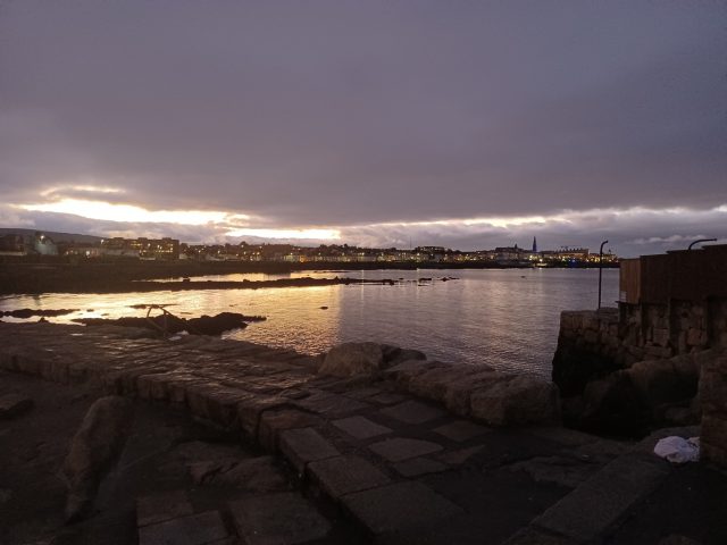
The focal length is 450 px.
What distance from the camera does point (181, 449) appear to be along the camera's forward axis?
4.82m

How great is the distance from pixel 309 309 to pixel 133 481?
37.5 meters

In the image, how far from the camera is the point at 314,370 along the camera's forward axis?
7.43m

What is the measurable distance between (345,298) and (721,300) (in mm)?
43525

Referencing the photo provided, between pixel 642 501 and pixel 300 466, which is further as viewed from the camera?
pixel 300 466

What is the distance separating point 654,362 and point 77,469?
36.9 ft

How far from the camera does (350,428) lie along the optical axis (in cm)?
471

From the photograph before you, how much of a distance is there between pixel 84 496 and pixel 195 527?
1.32m

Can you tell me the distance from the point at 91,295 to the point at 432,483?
55033 millimetres

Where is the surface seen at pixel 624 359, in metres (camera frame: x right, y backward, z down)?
(9.06, -15.70, 3.02)

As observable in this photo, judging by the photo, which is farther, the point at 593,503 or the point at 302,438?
the point at 302,438

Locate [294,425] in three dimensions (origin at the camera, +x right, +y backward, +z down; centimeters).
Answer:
(-72, -475, 161)

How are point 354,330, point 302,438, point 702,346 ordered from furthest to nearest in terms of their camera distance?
point 354,330
point 702,346
point 302,438

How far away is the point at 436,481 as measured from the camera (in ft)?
11.9

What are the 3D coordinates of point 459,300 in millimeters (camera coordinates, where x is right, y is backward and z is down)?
(11218, -52781, 3253)

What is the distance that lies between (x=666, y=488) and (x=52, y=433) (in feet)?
21.1

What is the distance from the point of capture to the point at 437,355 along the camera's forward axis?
2369cm

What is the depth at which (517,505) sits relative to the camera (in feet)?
10.7

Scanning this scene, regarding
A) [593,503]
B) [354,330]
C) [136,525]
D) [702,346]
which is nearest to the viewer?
[593,503]

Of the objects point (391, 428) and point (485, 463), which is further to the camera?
point (391, 428)

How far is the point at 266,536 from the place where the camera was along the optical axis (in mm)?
3113

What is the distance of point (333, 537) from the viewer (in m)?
3.12

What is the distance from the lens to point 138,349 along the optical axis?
8625 mm
